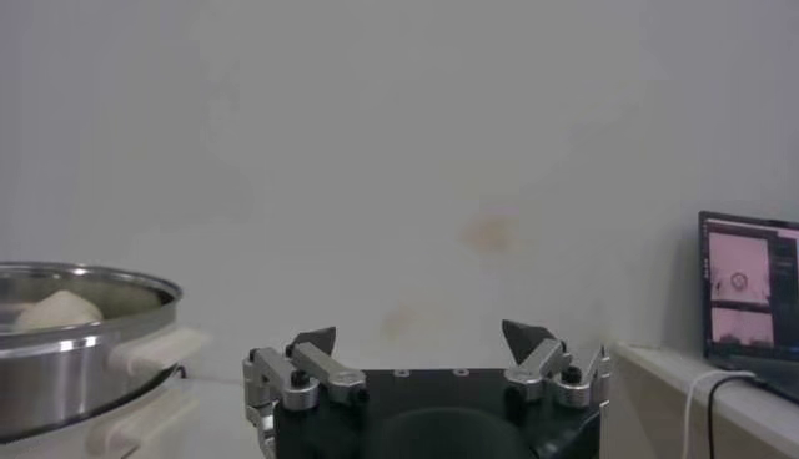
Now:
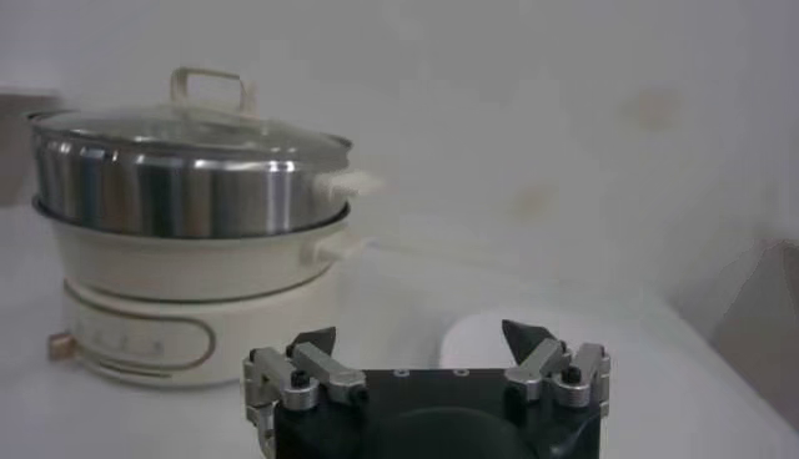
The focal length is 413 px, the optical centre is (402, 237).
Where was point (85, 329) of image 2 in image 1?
out of view
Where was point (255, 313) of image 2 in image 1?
out of view
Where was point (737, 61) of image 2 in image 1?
[552, 198]
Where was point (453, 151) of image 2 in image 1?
[316, 278]
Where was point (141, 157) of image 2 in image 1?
out of view
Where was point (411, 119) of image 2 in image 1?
[272, 247]
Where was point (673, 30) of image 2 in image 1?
[500, 172]
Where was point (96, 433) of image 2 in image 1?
out of view
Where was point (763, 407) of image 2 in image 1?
out of view
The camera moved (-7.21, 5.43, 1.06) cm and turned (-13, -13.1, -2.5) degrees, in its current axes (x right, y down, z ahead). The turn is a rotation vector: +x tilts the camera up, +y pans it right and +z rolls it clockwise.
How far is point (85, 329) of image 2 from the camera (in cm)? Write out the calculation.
In image 1: out of view, so can't triangulate
Estimated depth ~ 33.6 cm
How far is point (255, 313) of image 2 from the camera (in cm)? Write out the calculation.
In image 1: out of view, so can't triangulate
Estimated depth ~ 36.6 cm
